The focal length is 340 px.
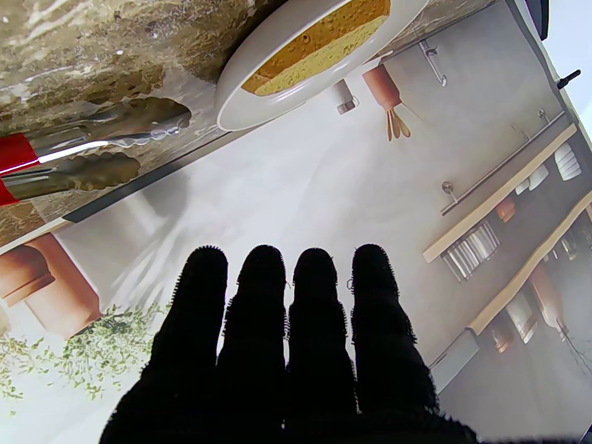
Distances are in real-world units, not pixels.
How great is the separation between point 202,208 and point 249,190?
3.77 inches

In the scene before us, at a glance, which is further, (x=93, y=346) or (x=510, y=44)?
(x=510, y=44)

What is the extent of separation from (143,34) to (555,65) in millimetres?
1440

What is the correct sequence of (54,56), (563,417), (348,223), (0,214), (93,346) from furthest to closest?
(563,417) → (348,223) → (93,346) → (0,214) → (54,56)

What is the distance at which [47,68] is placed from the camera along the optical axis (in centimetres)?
19.4

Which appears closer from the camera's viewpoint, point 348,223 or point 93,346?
point 93,346

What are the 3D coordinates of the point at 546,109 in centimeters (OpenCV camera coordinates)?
(77.2, -34.6, 97.5)

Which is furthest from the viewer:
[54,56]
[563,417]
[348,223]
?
[563,417]

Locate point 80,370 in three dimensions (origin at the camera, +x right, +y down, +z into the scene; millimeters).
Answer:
(-345, 240, 567)

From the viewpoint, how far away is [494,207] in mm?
867

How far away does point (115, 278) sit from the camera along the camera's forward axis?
1.961 ft

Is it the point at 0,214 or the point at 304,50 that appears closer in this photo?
the point at 304,50

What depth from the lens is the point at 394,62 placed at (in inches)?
32.17

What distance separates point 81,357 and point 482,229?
901 millimetres

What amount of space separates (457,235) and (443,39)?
52.7cm

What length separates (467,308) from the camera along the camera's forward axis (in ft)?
2.64

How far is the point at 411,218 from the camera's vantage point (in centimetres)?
78.4

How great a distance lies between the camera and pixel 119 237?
1.989 ft

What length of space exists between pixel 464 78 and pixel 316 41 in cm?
77.4

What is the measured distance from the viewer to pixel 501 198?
34.59 inches

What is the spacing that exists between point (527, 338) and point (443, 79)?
2.388 ft

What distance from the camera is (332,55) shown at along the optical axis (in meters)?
0.34

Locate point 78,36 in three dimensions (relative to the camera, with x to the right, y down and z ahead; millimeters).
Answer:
(-113, -97, 182)
